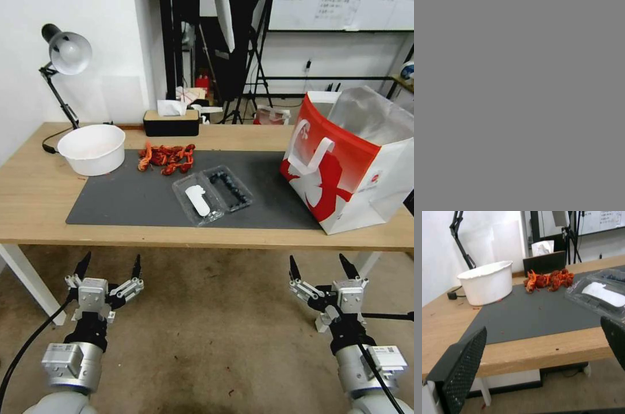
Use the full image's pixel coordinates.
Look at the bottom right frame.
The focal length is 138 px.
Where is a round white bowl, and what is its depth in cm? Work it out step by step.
Pixel: (487, 281)
Opposite edges: (464, 291), (511, 276)
Span in pixels = √((511 - 464)² + (291 - 276)²) = 49 px
True span ≈ 18.4 cm
Depth = focal length × true span / span in pixels = 138 × 18.4 / 49 = 51.8 cm
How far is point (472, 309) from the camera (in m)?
0.508
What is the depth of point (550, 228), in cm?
259.3
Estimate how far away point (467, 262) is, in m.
0.715
